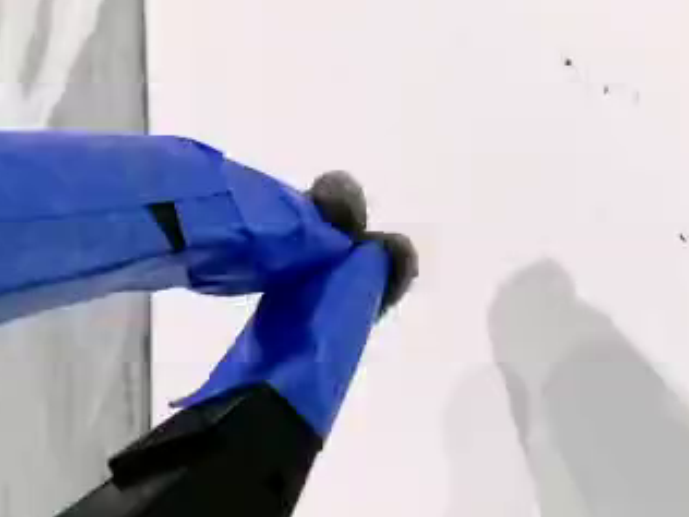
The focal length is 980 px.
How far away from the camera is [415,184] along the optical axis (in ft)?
0.624

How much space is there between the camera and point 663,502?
5.19 inches

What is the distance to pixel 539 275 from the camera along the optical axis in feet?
0.514

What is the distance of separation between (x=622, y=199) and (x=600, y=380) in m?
0.027

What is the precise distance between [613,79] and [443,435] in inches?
2.73

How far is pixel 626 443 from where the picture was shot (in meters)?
0.138

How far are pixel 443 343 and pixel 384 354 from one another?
1.9 cm

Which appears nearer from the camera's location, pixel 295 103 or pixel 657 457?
pixel 657 457

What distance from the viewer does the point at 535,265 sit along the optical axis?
0.158 metres

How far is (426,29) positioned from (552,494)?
93 mm

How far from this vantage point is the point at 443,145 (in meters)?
0.184

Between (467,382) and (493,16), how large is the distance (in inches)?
2.58

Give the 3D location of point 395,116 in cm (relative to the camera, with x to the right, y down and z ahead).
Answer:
(1.0, -2.9, 19.9)

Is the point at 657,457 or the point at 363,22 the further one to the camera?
the point at 363,22

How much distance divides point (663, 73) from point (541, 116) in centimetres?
2.6

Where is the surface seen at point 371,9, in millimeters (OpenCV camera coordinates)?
(6, -54, 212)

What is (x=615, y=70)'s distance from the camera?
0.146 meters

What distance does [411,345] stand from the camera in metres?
0.186

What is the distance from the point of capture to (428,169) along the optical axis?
0.613ft

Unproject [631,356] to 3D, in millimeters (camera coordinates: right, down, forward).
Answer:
(41, 14, 139)
